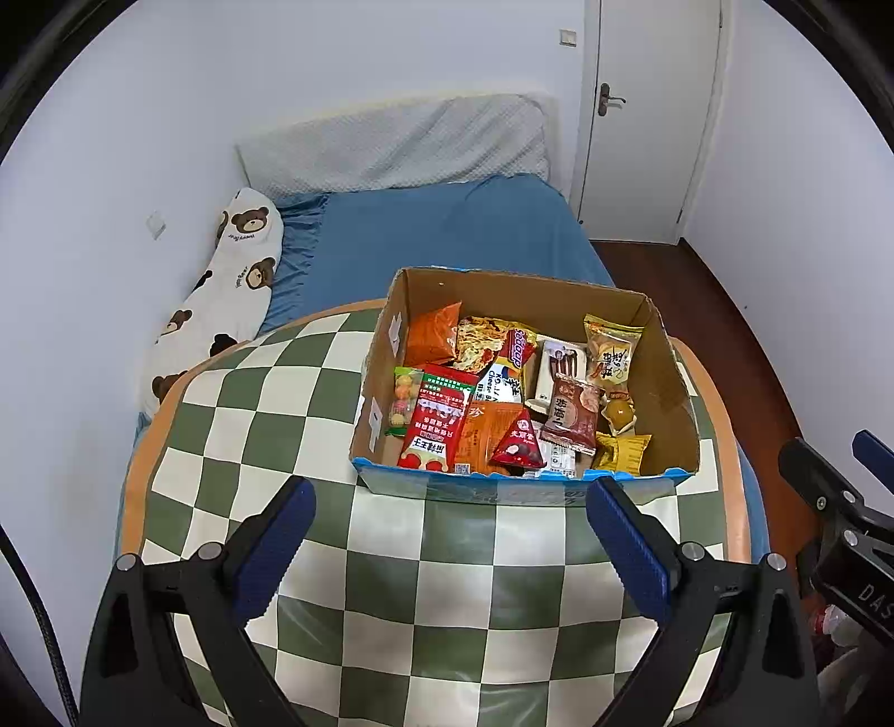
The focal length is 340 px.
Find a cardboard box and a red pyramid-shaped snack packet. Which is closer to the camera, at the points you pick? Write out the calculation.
Cardboard box: at (554, 306), depth ~ 42.9 cm
Red pyramid-shaped snack packet: at (517, 450), depth ~ 32.6 cm
Compare the depths: 32.6 < 42.9
Closer to the camera: red pyramid-shaped snack packet
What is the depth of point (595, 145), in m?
1.371
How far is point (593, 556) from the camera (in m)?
0.320
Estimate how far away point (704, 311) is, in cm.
153.7
